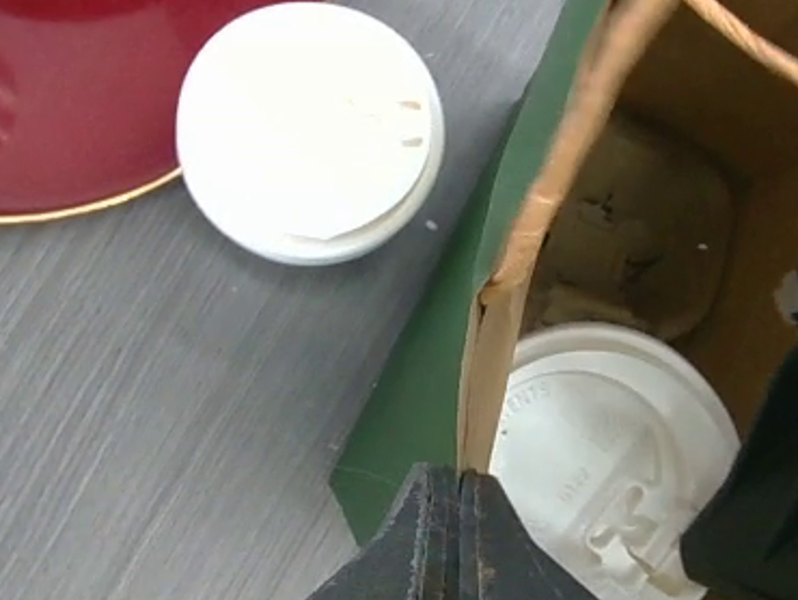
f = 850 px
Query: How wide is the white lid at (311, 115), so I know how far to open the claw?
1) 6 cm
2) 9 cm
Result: 2)
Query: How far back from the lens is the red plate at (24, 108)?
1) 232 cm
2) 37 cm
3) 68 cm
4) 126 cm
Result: 2)
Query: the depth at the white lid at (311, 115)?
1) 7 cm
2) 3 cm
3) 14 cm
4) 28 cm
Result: 4)
